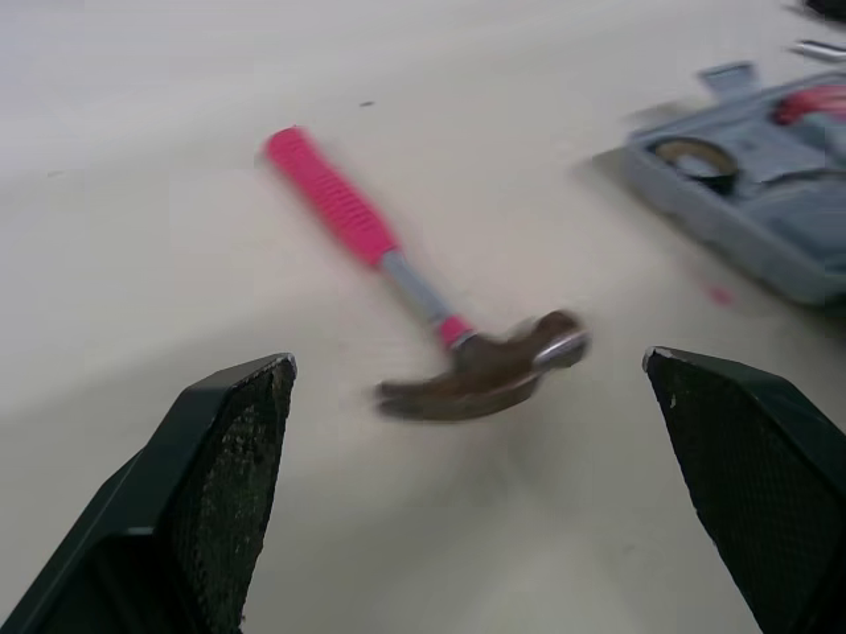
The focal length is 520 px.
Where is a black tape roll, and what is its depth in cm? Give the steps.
Pixel: (677, 151)
Opposite edges: (661, 140), (737, 180)
Size in the image = √((737 - 661)² + (180 - 140)²) = 86 px
Physical size ≈ 3.9 cm
Depth = focal length × physical size / size in the image = 520 × 3.9 / 86 = 23.6 cm
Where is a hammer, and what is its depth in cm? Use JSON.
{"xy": [495, 373], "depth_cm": 15.7}
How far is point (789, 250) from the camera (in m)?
0.196
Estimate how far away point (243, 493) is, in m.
0.074
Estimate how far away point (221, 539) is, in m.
0.066
